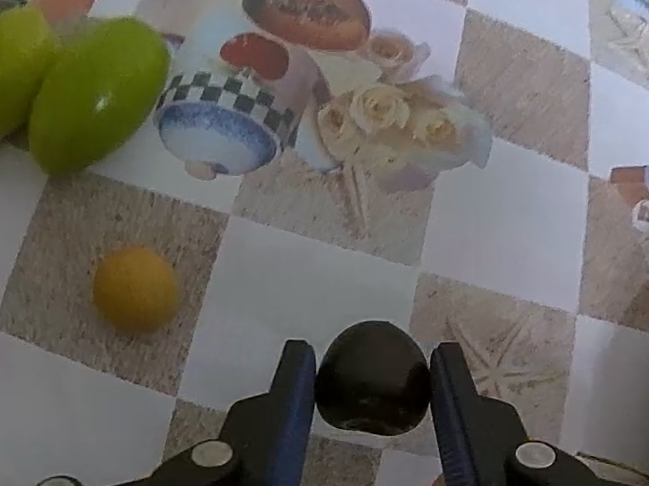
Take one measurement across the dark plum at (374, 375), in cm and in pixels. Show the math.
Actual size ≈ 2.8 cm
Edges: (367, 432), (382, 321)
Size in pixels = sqrt((382 - 367)^2 + (432 - 321)^2) = 112 px
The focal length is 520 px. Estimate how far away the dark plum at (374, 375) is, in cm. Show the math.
Depth = focal length * actual size / size in pixels = 520 * 2.8 / 112 = 13.0 cm
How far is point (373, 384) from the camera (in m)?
0.119
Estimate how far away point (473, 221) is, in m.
0.190
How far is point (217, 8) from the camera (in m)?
0.193
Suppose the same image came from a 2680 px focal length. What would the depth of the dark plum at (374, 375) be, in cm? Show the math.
Depth = focal length * actual size / size in pixels = 2680 * 2.8 / 112 = 67.0 cm
